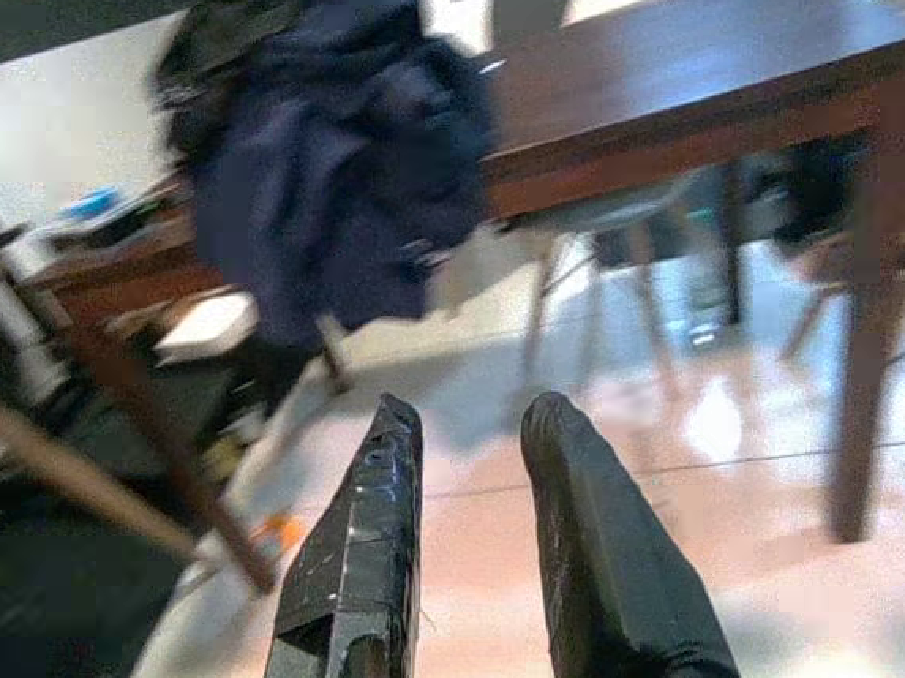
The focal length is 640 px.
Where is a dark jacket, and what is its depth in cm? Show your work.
Location: (338, 184)
Endpoints: (261, 310), (426, 37)
Span in the image = √((426 - 261)² + (310 - 37)²) = 319 px
Physical span ≈ 28.2 cm
Distance from the camera = focal length · physical span / span in the image = 640 · 28.2 / 319 = 56.6 cm
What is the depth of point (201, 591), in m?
1.24
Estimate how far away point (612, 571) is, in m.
0.07
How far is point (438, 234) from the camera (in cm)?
56.9
